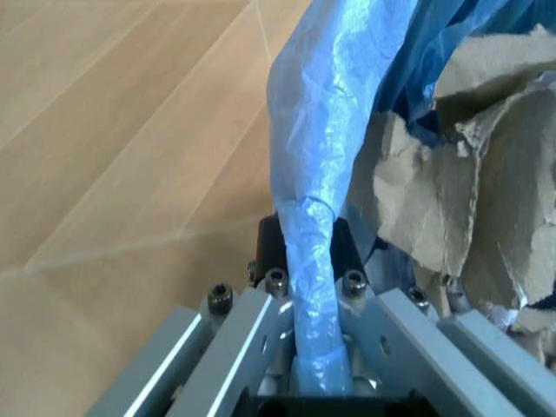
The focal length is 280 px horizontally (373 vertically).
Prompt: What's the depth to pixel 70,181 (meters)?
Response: about 0.426 metres

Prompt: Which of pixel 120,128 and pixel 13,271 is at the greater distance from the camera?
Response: pixel 120,128

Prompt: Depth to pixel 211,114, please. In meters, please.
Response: about 0.506 metres

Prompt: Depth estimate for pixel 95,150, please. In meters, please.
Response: about 0.448 metres

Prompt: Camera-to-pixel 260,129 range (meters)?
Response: about 0.510 metres

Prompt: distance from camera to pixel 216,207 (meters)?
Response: about 0.448 metres

